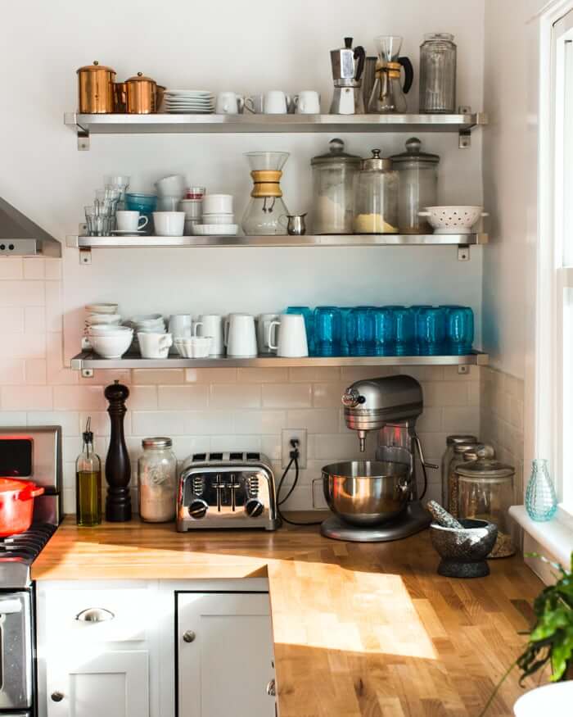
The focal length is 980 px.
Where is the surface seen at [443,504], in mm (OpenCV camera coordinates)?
(537, 499, 3359)

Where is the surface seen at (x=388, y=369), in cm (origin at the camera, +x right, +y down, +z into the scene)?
(35, 4, 340)

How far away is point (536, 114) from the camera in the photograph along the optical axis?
2699 mm

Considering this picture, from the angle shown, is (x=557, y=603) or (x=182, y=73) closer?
(x=557, y=603)

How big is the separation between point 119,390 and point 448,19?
1676 mm

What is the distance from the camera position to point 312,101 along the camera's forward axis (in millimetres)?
3080

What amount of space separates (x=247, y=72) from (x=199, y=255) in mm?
633

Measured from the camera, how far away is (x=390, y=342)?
3.18 meters

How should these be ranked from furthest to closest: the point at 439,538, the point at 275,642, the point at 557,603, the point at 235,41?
the point at 235,41, the point at 439,538, the point at 275,642, the point at 557,603

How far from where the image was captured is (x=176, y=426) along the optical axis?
3418mm

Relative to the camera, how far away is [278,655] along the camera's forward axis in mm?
2168

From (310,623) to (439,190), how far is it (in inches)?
65.1

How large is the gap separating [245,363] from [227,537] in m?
0.56

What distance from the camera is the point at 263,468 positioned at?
318 centimetres

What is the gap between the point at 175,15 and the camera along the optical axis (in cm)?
328

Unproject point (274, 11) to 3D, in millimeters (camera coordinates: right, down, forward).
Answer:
(-40, -1160, 3287)

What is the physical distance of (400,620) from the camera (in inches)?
93.1

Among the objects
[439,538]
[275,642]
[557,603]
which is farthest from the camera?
[439,538]

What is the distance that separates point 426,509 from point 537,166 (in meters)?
1.23

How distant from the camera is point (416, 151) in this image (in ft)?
10.5

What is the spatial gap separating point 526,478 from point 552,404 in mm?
255

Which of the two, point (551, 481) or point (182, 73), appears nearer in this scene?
point (551, 481)

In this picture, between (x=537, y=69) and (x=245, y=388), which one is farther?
(x=245, y=388)
